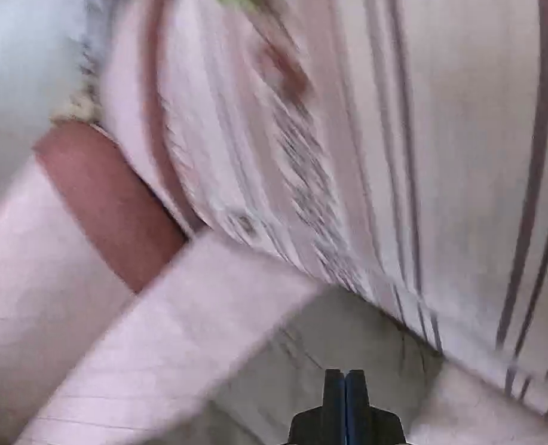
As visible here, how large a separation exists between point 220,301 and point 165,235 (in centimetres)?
15.0

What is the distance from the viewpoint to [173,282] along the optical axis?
46.4 cm

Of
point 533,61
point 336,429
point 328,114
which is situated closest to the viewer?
point 336,429

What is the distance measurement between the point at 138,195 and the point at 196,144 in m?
0.14

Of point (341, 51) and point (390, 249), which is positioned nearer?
point (341, 51)

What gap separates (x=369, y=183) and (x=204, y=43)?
207mm

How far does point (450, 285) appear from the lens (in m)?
0.20

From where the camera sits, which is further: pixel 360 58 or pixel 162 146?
pixel 162 146

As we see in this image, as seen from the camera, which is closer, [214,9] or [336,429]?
[336,429]

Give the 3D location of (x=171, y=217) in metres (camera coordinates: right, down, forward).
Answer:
(-0.145, -0.011, 0.507)

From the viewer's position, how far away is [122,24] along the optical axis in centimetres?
44.7

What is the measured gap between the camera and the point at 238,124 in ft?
1.04

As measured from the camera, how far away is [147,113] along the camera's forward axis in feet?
1.44

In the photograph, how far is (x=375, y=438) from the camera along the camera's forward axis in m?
0.07

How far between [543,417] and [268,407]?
21.1 cm

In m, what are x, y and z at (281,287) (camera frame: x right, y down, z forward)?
(0.007, 0.069, 0.388)

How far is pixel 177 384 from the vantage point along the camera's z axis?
341mm

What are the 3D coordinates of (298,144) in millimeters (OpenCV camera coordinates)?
(16, -57, 263)

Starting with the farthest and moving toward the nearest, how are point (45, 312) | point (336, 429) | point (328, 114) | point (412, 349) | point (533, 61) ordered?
point (45, 312) → point (412, 349) → point (328, 114) → point (533, 61) → point (336, 429)

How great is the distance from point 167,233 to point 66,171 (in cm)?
17.6

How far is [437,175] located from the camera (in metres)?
0.17

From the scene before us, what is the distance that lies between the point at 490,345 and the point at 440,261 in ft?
0.21

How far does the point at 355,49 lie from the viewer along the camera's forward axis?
0.575 ft
